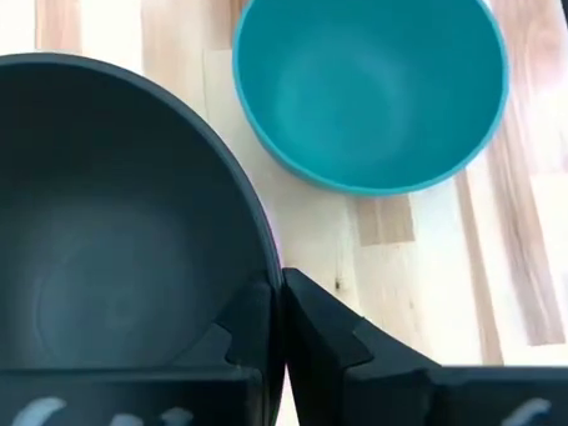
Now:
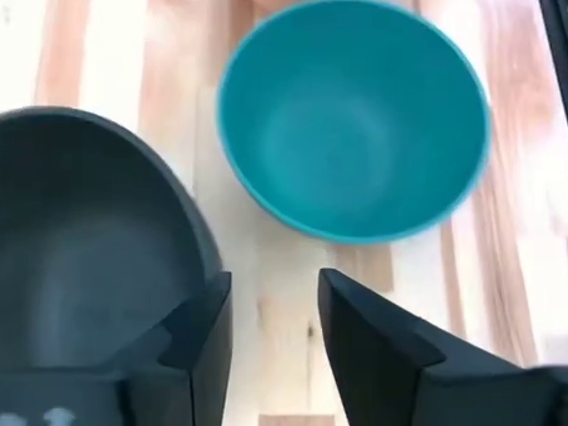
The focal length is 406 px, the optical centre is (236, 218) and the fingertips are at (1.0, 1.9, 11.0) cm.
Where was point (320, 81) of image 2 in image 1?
[331, 32]
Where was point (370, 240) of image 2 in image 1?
[390, 192]
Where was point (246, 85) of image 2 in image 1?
[260, 37]
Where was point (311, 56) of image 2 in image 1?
[322, 6]
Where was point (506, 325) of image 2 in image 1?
[524, 264]
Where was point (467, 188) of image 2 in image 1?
[485, 138]
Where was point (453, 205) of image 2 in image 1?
[471, 156]
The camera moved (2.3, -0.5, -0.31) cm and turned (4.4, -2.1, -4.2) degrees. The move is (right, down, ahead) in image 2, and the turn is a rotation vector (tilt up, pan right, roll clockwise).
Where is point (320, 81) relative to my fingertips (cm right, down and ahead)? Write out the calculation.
Match in image 1: (331, 32)
Lens distortion: small
With the camera's turn undone = (331, 32) rotated by (-4.4, 2.1, 4.2) degrees = (356, 75)
Parallax in x = 356 - 320 = 36 px
Pixels from centre = 356 - 236 = 120 px
Depth = (focal length * move right - pixels from centre * move ahead) / parallax = (406 * 2.3 - 120 * (-0.31)) / 36 = (933.8 - (-37.2)) / 36 = 971 / 36 = 27.0 cm
Right of the camera = (x - centre x) * depth / focal length = (320 - 236) * 27.0 / 406 = 5.6 cm
Down from the camera = (y - centre y) * depth / focal length = (81 - 218) * 27.0 / 406 = -9.1 cm
From the fingertips = (right, down, depth) - fingertips = (5.6, -9.1, 27.0) - (1.0, 1.9, 11.0) = (4.6, -11.0, 16.0) cm
Between the fingers? no
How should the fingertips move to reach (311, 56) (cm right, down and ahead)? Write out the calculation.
Match in image 1: (322, 6)
Lens distortion: small
With the camera's turn undone = (322, 6) rotated by (-4.4, 2.1, 4.2) degrees = (348, 50)
Parallax in x = 348 - 311 = 37 px
Pixels from centre = 348 - 236 = 112 px
Depth = (focal length * move right - pixels from centre * move ahead) / parallax = (406 * 2.3 - 112 * (-0.31)) / 37 = (933.8 - (-34.72)) / 37 = 968.52 / 37 = 26.2 cm
Right of the camera = (x - centre x) * depth / focal length = (311 - 236) * 26.2 / 406 = 4.8 cm
Down from the camera = (y - centre y) * depth / focal length = (56 - 218) * 26.2 / 406 = -10.5 cm
From the fingertips = (right, down, depth) - fingertips = (4.8, -10.5, 26.2) - (1.0, 1.9, 11.0) = (3.8, -12.4, 15.2) cm
Between the fingers? no
